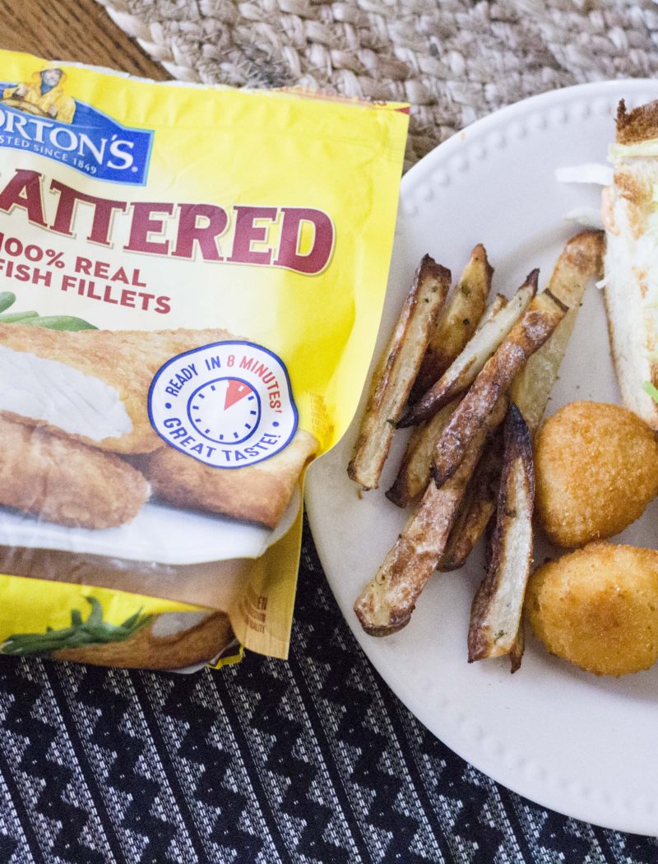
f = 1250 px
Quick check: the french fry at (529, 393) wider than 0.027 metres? No.
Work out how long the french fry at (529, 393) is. The longest measurement of the french fry at (529, 393) is around 0.120 metres.
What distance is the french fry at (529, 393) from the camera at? The french fry at (529, 393) has a depth from the camera of 0.413 metres.
